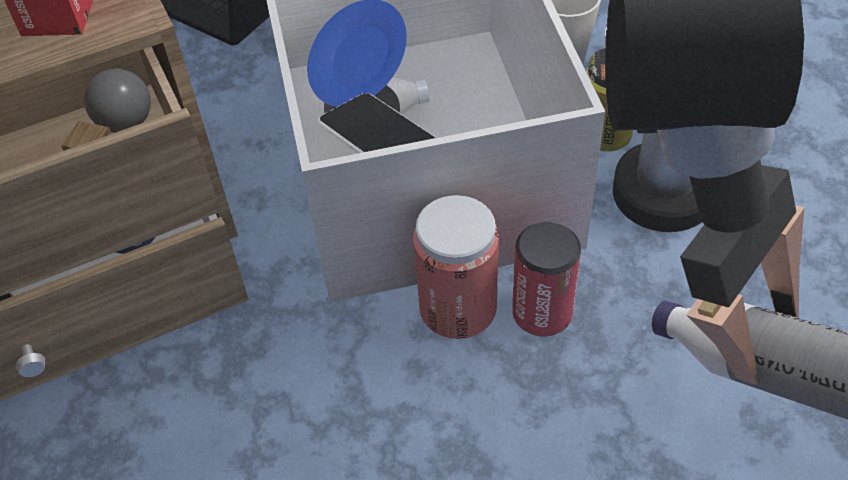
Going straight from the jar at column 456, row 266 to the phone at column 371, row 125 covers 241 millimetres.
The plate at column 356, row 51 appears at a camera distance of 1248 millimetres.
From where the picture was taken, the phone at column 371, row 125 is about 1139 millimetres away.
The estimated distance from the can at column 545, row 278 to the plate at column 356, row 51 is 426 millimetres.
